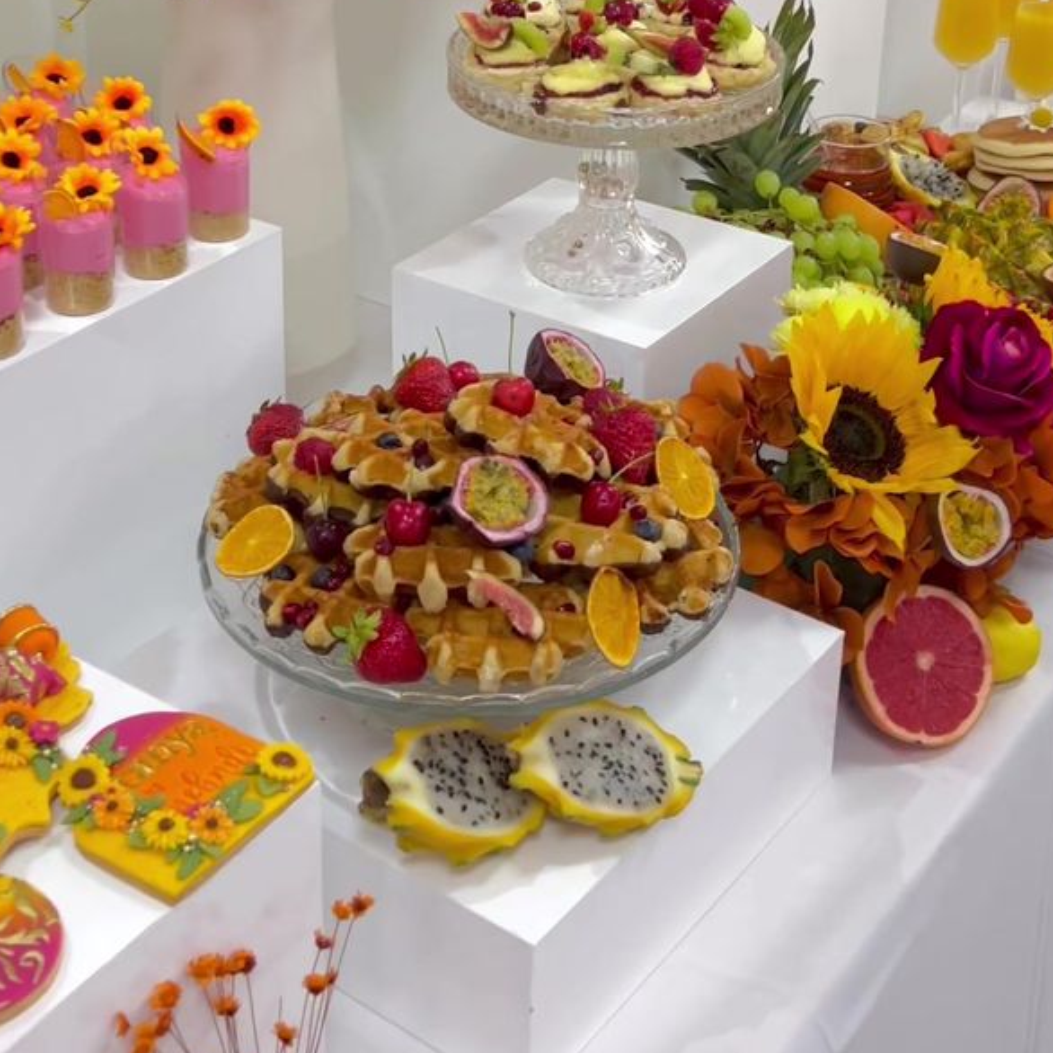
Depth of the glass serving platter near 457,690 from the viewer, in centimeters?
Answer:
170.6 cm
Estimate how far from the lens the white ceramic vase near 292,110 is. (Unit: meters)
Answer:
2.220 m
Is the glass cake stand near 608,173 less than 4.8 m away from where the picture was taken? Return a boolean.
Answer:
true
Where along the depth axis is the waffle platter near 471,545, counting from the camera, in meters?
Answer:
1.736 m
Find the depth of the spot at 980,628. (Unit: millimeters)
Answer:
1964 mm
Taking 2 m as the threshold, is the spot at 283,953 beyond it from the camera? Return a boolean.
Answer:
false
